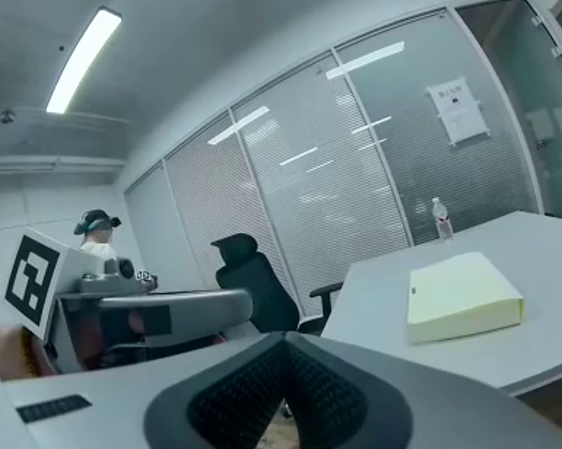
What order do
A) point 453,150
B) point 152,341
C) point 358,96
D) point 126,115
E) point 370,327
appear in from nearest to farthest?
point 152,341
point 370,327
point 453,150
point 358,96
point 126,115

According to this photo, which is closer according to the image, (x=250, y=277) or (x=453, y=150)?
(x=250, y=277)

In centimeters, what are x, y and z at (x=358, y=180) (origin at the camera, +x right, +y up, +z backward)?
(59.5, 34.6, -162.6)

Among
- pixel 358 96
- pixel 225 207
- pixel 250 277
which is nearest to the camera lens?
pixel 250 277

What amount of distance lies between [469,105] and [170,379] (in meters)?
2.048

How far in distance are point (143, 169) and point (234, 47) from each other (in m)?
1.829

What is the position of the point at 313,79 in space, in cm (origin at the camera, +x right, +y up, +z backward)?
(26.3, 122.3, -165.2)

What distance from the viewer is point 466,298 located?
1.249 feet

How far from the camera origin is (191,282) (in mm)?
2452

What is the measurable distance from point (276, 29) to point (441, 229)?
2.189 metres

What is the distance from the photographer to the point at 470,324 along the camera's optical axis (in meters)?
0.339

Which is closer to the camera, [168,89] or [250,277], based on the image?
[250,277]

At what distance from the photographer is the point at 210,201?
2191mm

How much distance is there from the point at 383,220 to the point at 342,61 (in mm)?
1341

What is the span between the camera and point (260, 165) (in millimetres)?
1933

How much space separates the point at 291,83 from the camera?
172.7 cm

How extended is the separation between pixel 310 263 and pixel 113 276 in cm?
178.1

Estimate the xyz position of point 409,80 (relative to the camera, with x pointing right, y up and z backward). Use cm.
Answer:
(96.9, 110.4, -136.3)

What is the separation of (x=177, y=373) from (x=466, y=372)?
0.451 m

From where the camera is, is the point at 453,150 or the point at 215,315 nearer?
the point at 215,315

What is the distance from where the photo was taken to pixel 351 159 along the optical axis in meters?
1.629

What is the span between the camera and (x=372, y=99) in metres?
1.498

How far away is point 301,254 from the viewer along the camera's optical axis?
6.197ft
